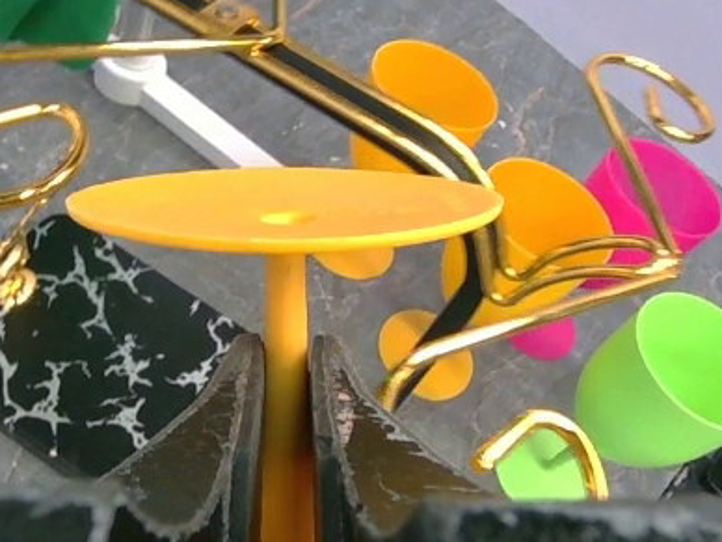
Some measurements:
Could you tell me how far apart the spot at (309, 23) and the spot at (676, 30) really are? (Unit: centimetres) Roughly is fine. Estimated: 41cm.
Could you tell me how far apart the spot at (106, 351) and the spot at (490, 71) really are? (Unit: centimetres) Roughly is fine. Estimated: 54cm.
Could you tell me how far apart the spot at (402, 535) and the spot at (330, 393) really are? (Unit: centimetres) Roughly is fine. Estimated: 7cm.
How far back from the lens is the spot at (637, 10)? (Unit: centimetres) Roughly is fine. 84cm from the camera.
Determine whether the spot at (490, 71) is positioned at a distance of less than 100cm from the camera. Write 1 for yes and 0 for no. 1
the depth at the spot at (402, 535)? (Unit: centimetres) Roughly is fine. 4cm from the camera.
